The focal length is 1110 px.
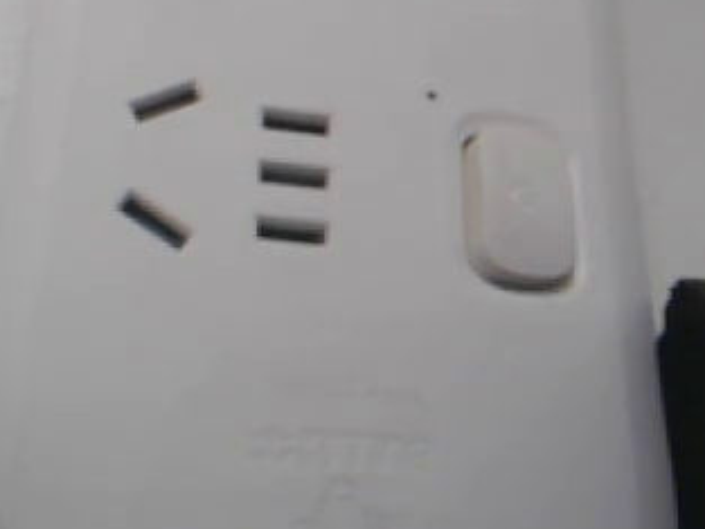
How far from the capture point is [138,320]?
92 mm

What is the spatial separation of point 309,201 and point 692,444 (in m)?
0.047

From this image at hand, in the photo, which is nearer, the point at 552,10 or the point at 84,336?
the point at 84,336

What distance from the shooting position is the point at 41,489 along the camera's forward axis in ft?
0.284

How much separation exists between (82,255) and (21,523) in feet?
0.069

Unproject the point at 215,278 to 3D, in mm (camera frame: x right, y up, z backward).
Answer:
(-12, -1, -94)

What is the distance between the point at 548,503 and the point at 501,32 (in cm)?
4.6

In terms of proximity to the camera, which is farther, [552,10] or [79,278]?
[552,10]

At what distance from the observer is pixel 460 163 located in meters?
0.105

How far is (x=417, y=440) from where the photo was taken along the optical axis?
0.095m

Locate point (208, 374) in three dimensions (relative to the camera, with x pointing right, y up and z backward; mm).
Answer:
(-12, -9, -91)

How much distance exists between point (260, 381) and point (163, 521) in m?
0.013

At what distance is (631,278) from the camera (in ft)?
0.354

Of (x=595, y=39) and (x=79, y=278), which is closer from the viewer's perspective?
(x=79, y=278)

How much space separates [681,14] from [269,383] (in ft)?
0.323

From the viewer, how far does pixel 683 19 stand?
160 mm

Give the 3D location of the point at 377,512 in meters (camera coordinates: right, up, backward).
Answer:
(0.002, -0.019, -0.092)

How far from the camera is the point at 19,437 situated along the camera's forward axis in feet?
0.288

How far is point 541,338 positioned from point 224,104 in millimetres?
35

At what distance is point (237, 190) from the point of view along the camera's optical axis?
0.320 feet

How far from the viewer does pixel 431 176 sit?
10.4 centimetres
